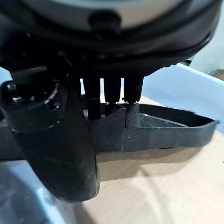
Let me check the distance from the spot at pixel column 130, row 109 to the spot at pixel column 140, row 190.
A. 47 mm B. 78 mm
B

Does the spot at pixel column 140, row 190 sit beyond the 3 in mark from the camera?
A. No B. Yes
B

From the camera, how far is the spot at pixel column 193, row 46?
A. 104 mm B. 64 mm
B

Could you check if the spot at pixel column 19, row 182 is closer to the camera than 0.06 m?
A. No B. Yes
A

